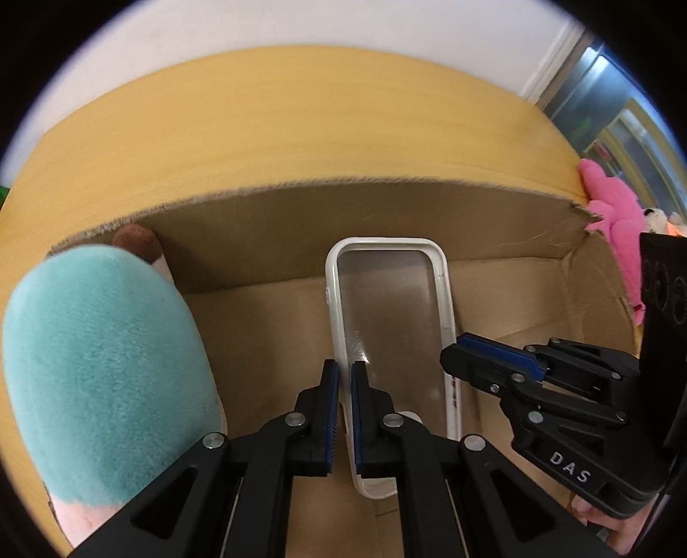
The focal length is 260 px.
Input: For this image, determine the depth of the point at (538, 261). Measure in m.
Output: approx. 0.210 meters
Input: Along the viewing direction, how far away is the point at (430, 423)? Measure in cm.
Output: approx. 14.0 centimeters
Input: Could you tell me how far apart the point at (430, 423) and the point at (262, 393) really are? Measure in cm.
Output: approx. 10.1 centimeters
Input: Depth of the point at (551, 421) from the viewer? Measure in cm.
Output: approx. 7.4 centimeters
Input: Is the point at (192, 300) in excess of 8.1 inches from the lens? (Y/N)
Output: N
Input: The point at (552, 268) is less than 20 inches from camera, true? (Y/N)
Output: Y
